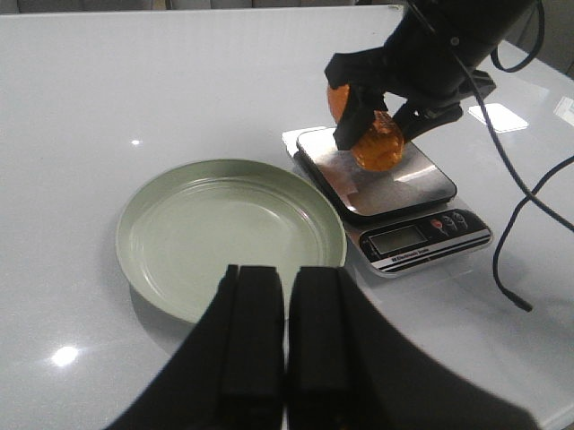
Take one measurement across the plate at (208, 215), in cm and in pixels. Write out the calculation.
True size ≈ 19.6 cm
Opposite edges: (117, 257), (336, 214)
Apparent size = √((336 − 117)² + (257 − 214)²) = 223 px
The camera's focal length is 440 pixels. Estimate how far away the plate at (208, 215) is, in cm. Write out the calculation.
Depth = focal length × true size / apparent size = 440 × 19.6 / 223 = 38.7 cm
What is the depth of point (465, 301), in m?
0.40
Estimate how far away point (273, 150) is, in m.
0.53
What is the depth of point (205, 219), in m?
0.42
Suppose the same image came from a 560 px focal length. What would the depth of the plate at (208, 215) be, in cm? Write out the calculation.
Depth = focal length × true size / apparent size = 560 × 19.6 / 223 = 49.2 cm
